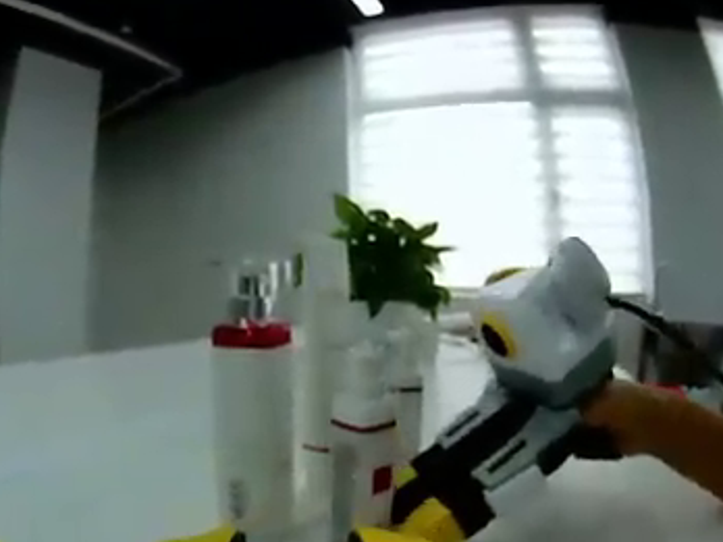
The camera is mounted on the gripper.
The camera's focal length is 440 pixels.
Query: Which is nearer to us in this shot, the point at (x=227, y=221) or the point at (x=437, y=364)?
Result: The point at (x=437, y=364).
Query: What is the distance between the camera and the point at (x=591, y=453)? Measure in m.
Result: 0.23 m.
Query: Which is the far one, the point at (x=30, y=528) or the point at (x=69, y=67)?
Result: The point at (x=69, y=67).
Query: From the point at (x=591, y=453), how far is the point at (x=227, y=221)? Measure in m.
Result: 2.90 m.
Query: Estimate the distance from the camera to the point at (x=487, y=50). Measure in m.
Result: 2.37 m.
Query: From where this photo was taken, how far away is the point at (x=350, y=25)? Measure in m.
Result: 2.70 m.
